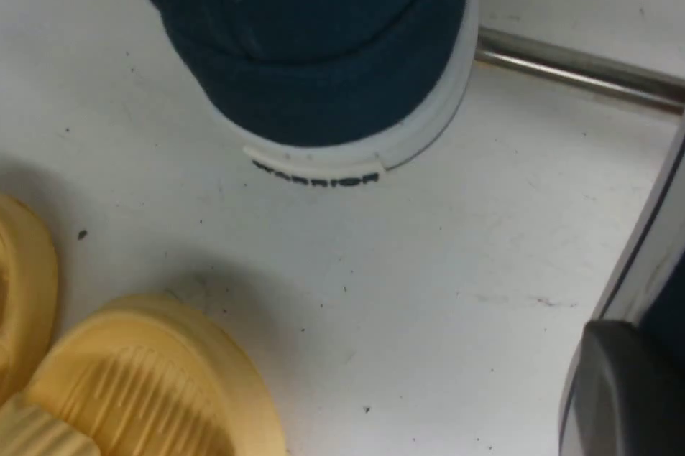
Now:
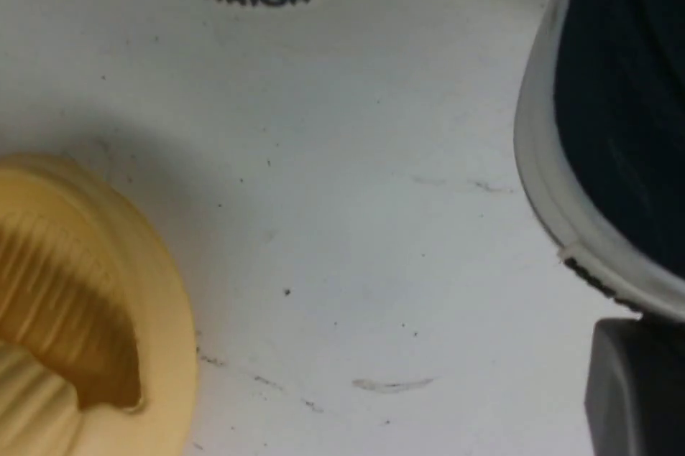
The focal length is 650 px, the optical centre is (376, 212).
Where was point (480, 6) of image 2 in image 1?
[526, 138]
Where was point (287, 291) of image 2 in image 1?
[367, 409]
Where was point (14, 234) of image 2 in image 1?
[127, 366]
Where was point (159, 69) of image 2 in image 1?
[247, 211]
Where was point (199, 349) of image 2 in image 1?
out of view
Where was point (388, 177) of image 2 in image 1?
[454, 296]
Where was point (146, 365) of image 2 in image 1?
out of view
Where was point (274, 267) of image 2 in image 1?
[354, 386]
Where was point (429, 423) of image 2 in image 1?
out of view
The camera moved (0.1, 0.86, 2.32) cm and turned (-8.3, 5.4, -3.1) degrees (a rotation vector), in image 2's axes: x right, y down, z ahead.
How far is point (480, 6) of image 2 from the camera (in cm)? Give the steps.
Match in image 1: (526, 138)
Lens distortion: small
Without the rotation = (526, 138) rotated by (8.3, -5.4, 3.1) degrees = (472, 49)
Shift in y = 49 - 6 = 43 px
Pixels from centre = 49 - 212 = -163 px
Depth = (focal length * move down - pixels from centre * move ahead) / shift = (650 * 0.86 - (-163) * 2.32) / 43 = (559 - (-378.16)) / 43 = 937.16 / 43 = 21.8 cm
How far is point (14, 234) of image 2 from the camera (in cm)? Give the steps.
Match in image 1: (127, 366)
Lens distortion: small
Without the rotation = (127, 366) rotated by (8.3, -5.4, 3.1) degrees = (55, 258)
Shift in x = 55 - 14 = 41 px
Pixels from centre = 55 - 376 = -321 px
Depth = (focal length * move right - pixels from centre * move ahead) / shift = (650 * 0.1 - (-321) * 2.32) / 41 = (65 - (-744.72)) / 41 = 809.72 / 41 = 19.7 cm
